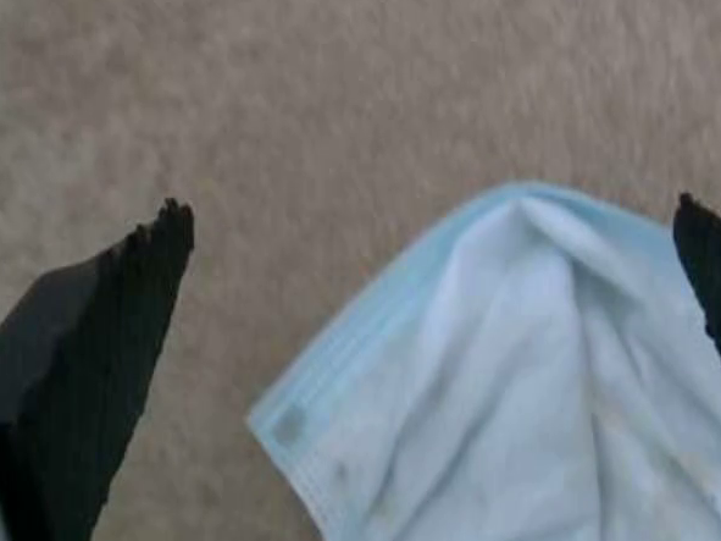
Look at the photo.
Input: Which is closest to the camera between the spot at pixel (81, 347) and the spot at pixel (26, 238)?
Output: spot at pixel (81, 347)
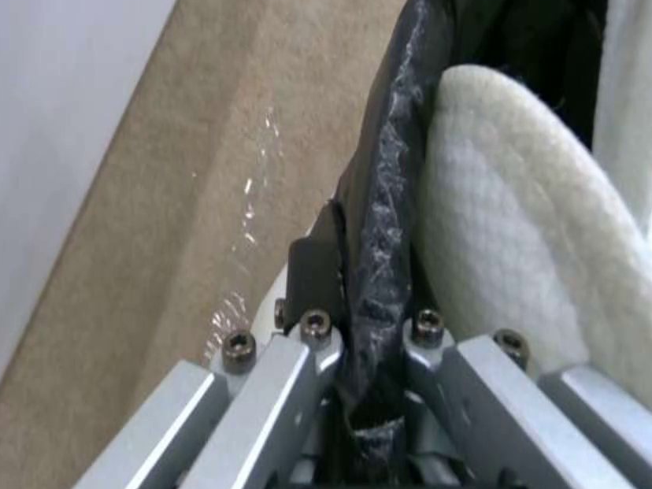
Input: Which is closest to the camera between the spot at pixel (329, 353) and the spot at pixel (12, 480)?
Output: spot at pixel (329, 353)
